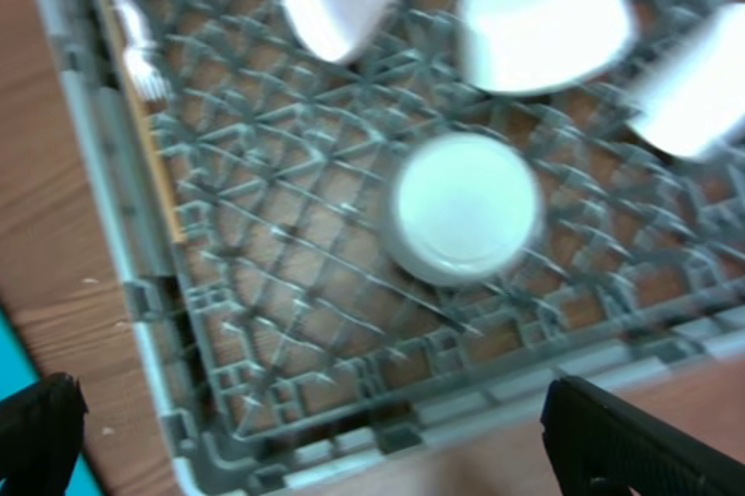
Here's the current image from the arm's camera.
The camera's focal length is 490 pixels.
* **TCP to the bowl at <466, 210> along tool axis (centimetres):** 23.5
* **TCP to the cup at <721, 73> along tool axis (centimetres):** 29.8
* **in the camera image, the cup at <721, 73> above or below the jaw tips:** above
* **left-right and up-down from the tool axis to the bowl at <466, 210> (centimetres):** 10.2 to the right / 6.0 down
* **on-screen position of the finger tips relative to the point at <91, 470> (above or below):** above
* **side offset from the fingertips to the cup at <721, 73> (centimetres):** 29.6 to the right
